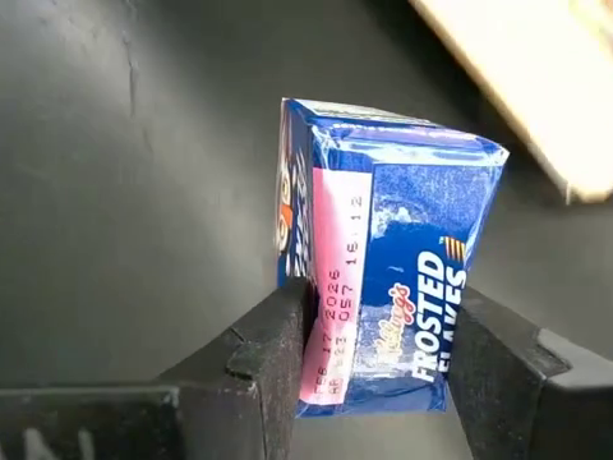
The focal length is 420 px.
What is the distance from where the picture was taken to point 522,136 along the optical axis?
249mm

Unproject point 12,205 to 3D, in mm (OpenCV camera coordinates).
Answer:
(-199, -17, 298)

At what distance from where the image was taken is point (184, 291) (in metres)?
0.284

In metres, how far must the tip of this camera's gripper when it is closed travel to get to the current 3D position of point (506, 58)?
0.186

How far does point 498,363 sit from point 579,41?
0.754 feet

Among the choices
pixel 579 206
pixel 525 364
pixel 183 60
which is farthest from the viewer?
pixel 183 60

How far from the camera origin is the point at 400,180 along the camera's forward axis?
0.256 ft

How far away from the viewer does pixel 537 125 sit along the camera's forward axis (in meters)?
0.221

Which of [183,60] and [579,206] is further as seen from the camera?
[183,60]

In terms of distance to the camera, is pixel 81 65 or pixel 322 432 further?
pixel 81 65

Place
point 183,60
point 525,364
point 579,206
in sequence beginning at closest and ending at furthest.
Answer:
point 525,364 → point 579,206 → point 183,60

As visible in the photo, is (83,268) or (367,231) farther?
(83,268)

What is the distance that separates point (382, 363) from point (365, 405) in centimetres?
1.2

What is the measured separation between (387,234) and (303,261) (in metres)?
0.028

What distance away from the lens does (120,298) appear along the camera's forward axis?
289 mm

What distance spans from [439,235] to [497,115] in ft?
0.729

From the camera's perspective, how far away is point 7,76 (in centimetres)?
30.0

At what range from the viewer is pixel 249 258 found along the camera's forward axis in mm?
280

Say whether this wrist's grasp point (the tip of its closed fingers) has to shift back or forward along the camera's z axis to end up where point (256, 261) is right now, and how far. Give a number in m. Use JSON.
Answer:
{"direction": "forward", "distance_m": 0.171}

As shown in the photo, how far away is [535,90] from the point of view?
22.0cm

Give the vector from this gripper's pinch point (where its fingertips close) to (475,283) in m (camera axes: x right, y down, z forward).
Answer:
(0.091, 0.017, 0.156)

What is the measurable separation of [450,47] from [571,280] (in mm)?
169

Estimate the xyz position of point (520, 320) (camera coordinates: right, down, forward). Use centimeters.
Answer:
(4.1, 1.7, 7.7)

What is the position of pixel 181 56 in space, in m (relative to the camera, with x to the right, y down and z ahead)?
(-0.084, -0.117, 0.287)

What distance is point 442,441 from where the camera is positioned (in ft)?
0.859

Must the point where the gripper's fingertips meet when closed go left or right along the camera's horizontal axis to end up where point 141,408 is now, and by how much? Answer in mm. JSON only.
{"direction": "left", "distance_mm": 34}
